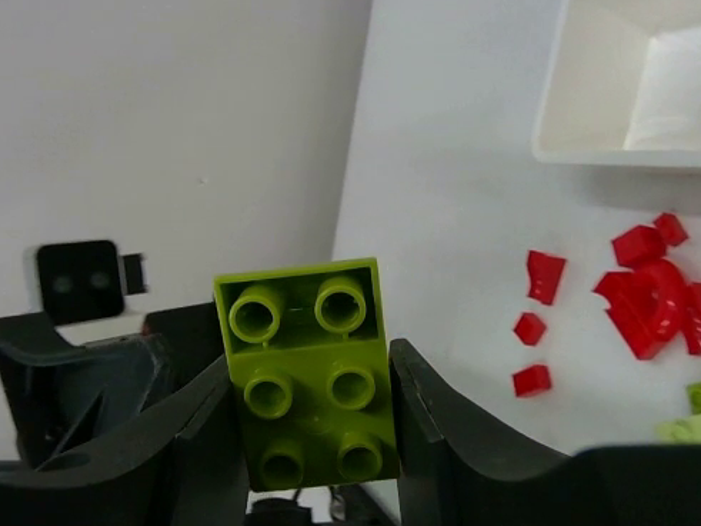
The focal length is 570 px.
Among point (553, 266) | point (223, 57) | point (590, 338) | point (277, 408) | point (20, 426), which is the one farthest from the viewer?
point (223, 57)

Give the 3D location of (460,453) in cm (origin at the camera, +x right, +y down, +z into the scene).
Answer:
(1.4, 2.5, 7.3)

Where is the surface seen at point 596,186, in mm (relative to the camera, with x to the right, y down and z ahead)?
(148, -46, 342)

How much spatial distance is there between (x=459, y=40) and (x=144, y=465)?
1.666 ft

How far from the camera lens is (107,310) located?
0.960 ft

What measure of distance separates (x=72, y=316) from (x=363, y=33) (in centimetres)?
62.5

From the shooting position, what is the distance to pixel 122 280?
298 millimetres

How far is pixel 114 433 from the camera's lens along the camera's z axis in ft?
0.283

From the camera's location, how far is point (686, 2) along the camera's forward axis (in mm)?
276

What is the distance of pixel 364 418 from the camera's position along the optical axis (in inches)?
4.54

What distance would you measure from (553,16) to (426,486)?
1.313 feet

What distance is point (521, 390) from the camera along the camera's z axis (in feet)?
1.180

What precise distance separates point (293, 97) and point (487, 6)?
33.5 centimetres

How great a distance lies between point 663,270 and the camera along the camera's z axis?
276 millimetres

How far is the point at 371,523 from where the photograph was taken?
1.653ft

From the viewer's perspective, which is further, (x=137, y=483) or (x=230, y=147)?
(x=230, y=147)

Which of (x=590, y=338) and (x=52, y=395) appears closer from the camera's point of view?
(x=52, y=395)

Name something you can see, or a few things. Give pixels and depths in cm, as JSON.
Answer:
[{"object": "lime yellow-green studded plastic brick", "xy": [309, 358], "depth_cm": 11.3}]
